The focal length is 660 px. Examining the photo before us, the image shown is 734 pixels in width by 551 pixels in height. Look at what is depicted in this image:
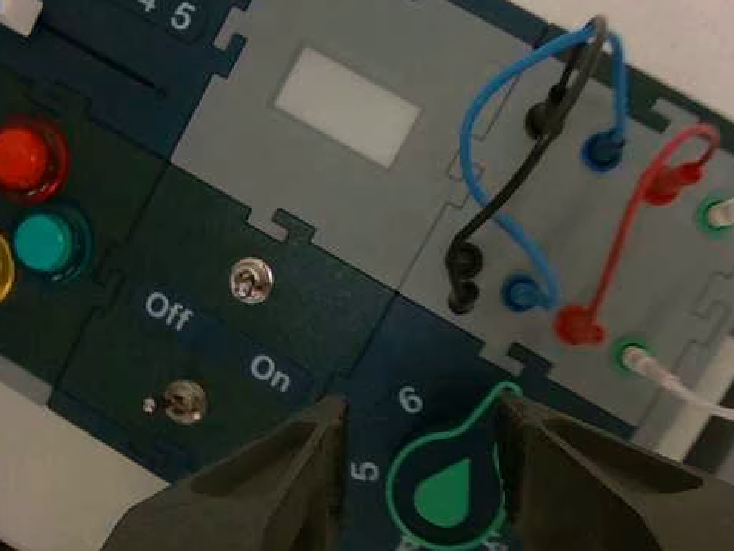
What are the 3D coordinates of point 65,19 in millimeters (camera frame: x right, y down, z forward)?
(-112, -96, 250)

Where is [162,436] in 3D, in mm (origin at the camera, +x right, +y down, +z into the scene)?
(-78, 62, 250)

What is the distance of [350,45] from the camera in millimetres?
238

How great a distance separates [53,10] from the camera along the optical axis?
25.0cm

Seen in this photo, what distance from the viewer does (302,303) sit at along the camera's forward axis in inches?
9.50

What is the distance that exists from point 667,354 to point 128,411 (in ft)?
0.655

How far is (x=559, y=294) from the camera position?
0.229 meters

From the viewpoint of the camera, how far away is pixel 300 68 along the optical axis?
0.788 ft

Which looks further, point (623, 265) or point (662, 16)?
point (662, 16)

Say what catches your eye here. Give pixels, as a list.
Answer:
- black wire (522, 174)

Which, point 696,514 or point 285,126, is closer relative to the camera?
point 696,514

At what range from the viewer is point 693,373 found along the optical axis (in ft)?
0.733

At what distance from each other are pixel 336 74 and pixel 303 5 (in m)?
0.027

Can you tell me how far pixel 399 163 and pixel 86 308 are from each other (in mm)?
131

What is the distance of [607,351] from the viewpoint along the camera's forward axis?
0.227 meters

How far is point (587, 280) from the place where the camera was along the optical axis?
22.8 cm

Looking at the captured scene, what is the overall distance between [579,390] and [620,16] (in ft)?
0.607

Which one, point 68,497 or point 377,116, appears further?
point 68,497
